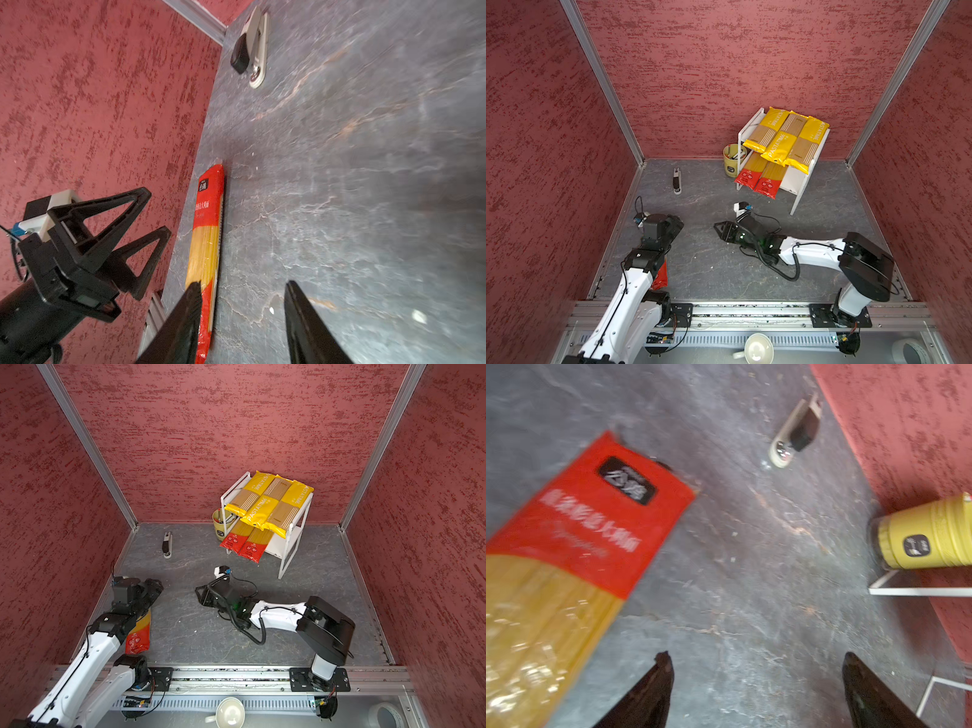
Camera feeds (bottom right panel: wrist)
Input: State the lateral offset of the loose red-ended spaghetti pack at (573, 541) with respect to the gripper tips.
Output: left 12.2 centimeters
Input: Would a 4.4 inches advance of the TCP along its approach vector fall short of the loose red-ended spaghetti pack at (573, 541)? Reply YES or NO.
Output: NO
